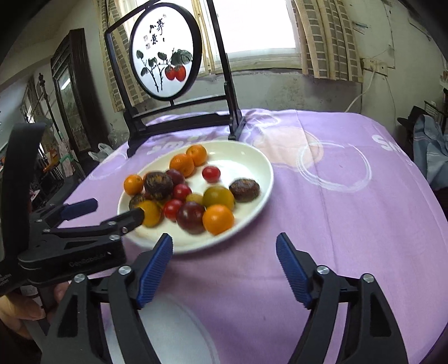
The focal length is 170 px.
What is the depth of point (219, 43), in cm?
27.9
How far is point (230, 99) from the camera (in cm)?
36.6
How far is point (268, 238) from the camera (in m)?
0.198
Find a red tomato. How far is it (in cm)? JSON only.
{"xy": [210, 173], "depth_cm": 27.6}
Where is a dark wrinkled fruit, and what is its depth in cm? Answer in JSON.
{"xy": [245, 190], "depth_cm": 22.7}
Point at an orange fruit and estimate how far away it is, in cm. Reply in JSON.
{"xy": [218, 219], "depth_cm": 18.2}
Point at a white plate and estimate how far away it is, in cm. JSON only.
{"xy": [237, 160], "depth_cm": 31.3}
